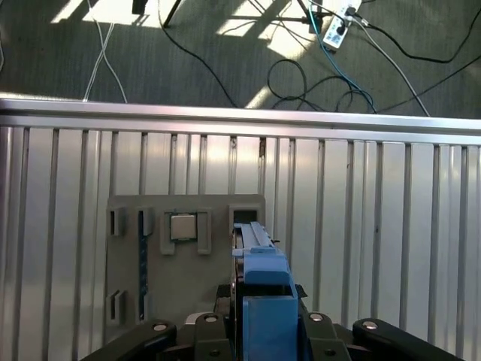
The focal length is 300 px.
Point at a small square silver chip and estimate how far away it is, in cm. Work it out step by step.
Position in the image: (182, 226)
Edges: (182, 213), (184, 240)
Apparent size = sqrt((184 - 182)^2 + (240 - 213)^2) = 27 px
Real size: about 3.4 cm
Distance from the camera = focal length * real size / apparent size = 300 * 3.4 / 27 = 37.8 cm
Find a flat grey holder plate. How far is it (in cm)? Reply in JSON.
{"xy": [127, 263], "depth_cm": 38.9}
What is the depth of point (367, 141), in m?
0.406
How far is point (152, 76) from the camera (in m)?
1.245
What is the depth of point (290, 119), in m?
0.404
